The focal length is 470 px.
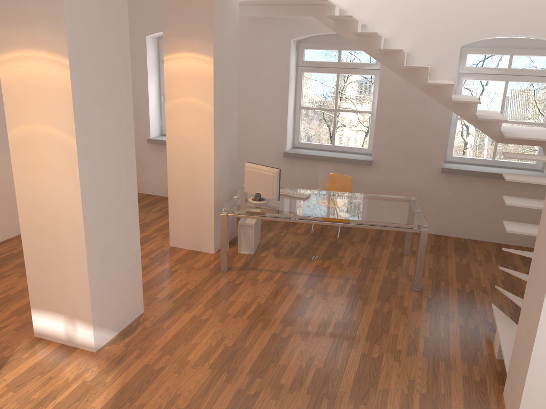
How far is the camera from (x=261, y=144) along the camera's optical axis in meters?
7.37

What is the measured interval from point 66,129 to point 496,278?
481 cm

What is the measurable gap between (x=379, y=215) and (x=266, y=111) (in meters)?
2.82

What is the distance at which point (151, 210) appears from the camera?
7.46m

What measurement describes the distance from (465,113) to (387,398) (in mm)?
3655

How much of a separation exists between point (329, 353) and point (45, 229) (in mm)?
2517

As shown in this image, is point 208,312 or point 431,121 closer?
point 208,312

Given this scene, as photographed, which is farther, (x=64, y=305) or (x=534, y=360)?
(x=64, y=305)

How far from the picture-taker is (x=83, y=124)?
3.42 m

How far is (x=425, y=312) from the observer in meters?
4.70

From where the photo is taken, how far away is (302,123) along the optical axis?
30.3 feet

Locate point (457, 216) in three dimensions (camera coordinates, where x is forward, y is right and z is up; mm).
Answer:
(6696, 2609, -170)

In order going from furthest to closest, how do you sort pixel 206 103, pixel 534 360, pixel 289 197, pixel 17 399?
pixel 289 197
pixel 206 103
pixel 17 399
pixel 534 360

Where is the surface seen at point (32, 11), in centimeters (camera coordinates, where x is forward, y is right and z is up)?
(320, -163, 130)

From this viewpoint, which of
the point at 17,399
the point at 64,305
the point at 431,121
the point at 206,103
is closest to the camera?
the point at 17,399

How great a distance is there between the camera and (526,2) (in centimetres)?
574

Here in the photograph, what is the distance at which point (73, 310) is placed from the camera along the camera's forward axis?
3.84m

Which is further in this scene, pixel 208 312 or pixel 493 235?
pixel 493 235

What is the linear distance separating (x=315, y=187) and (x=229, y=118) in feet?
6.70

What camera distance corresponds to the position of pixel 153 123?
8.02m

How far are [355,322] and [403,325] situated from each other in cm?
45

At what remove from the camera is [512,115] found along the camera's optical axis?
8.00 meters

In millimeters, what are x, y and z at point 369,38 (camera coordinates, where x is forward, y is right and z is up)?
(5808, 1189, 2040)
